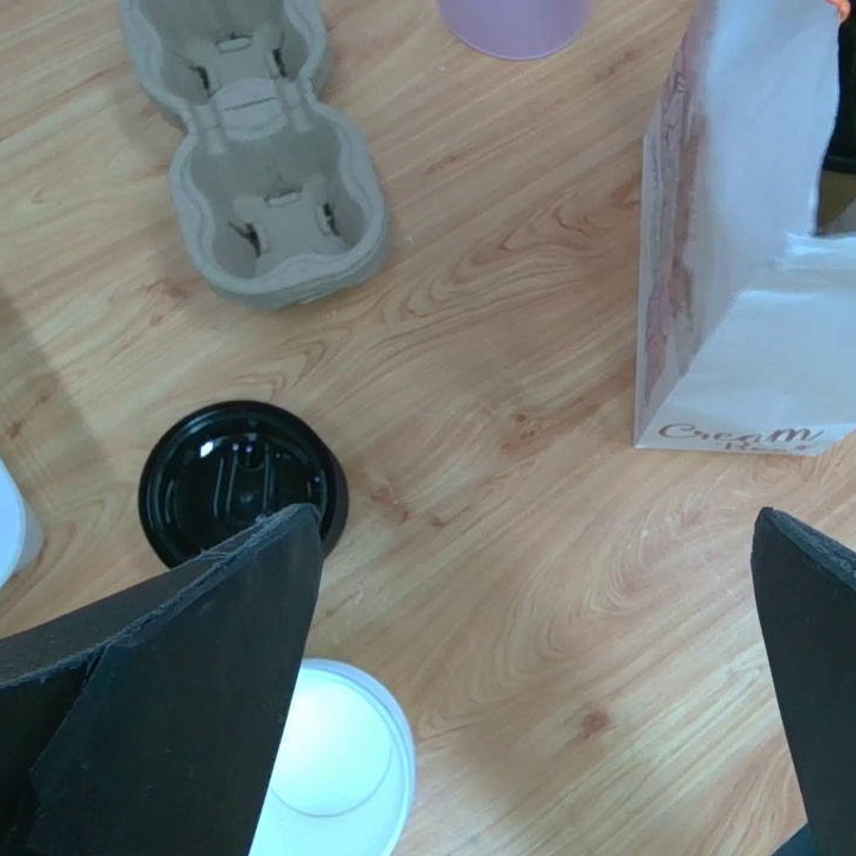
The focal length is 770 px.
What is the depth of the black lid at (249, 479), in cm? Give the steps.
Physical size: about 9.1 cm
Edges: (137, 488), (342, 472)
Size in the image = sqrt((342 - 137)^2 + (488 - 472)^2) = 206 px
Distance from the camera = focal length * physical size / size in the image = 770 * 9.1 / 206 = 34.0 cm
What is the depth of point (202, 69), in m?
0.463
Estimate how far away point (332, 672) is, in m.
0.310
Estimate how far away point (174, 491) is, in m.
0.351
